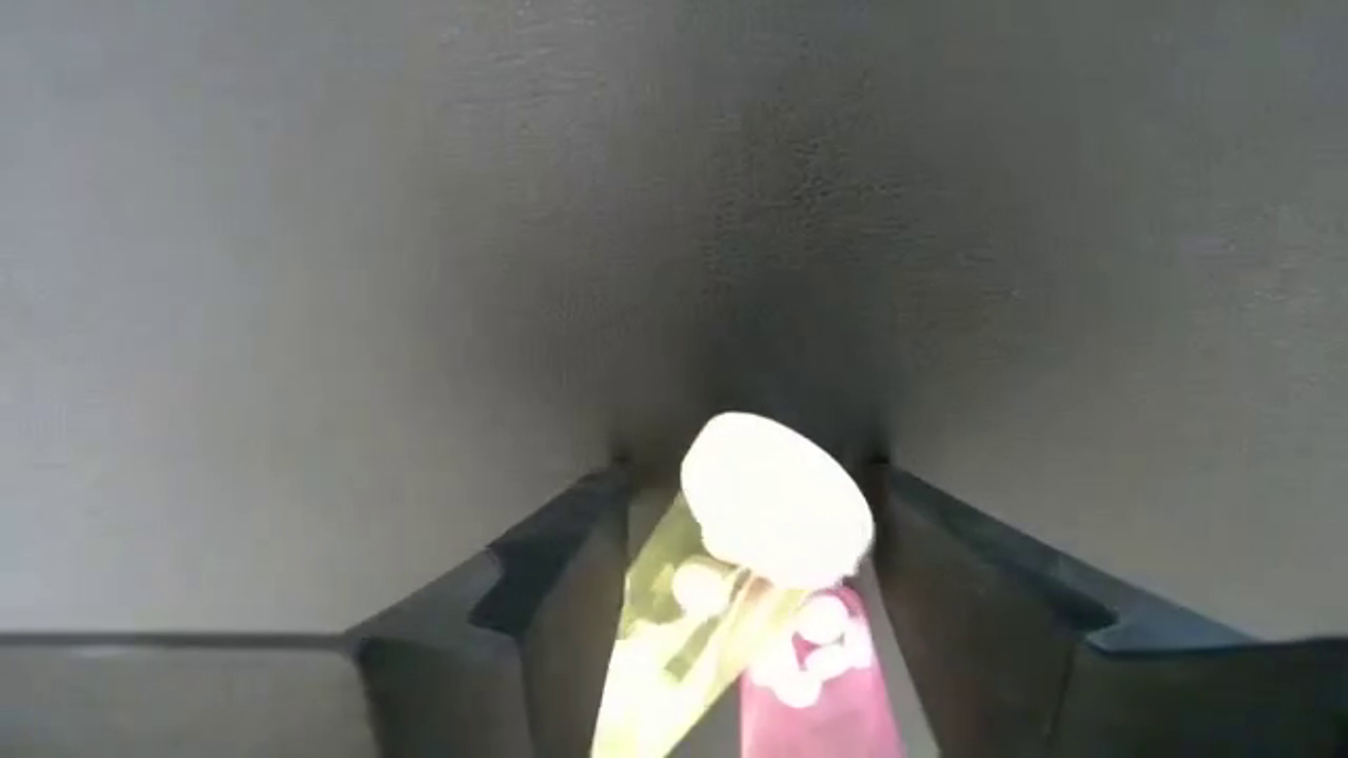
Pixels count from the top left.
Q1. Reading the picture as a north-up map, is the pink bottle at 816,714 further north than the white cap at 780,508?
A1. No

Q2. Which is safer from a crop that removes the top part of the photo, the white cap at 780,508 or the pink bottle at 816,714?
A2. The pink bottle

